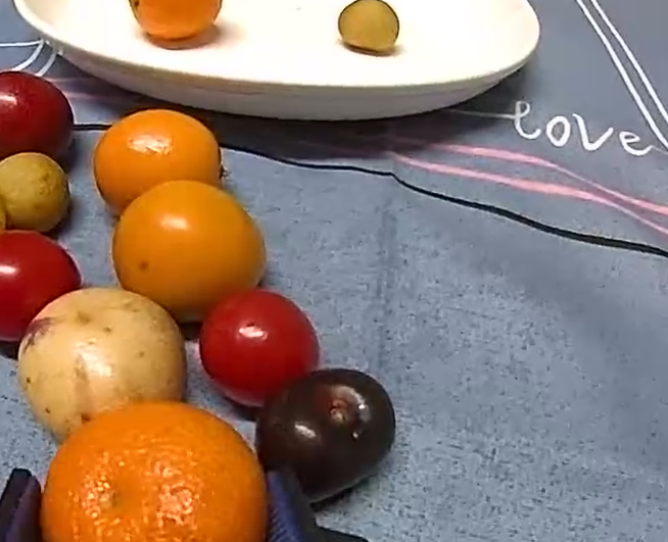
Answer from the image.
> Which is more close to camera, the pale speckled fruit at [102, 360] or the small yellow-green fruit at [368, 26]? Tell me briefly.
Going with the pale speckled fruit.
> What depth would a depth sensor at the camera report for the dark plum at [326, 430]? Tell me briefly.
Depth: 12.3 cm.
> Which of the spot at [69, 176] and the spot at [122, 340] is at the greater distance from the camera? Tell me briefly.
The spot at [69, 176], by depth.
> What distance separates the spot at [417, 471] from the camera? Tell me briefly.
Roughly 14.4 cm from the viewpoint.
